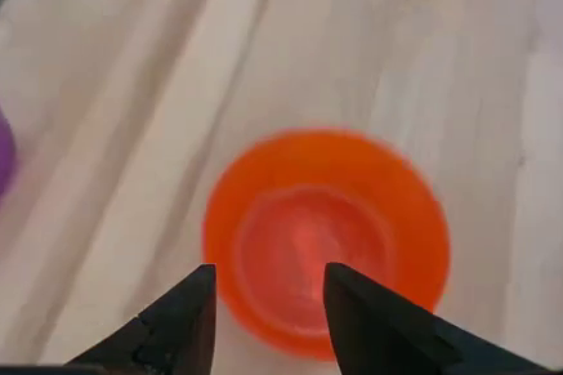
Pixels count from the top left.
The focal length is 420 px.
Please say if the orange bowl at pixel (326, 242) is on the left or right of the tool.
Answer:
Right
